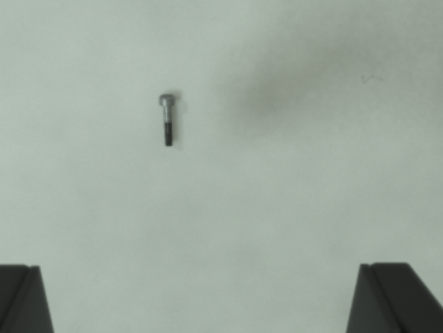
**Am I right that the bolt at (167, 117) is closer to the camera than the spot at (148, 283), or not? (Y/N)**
Y

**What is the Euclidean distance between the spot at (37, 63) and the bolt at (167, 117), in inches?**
approx. 1.9 in

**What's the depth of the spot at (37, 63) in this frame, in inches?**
approx. 6.7 in

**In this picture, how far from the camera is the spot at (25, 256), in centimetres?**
approx. 20.3 cm

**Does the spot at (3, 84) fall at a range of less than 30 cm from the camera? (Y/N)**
Y

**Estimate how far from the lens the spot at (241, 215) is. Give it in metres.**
approx. 0.201 m

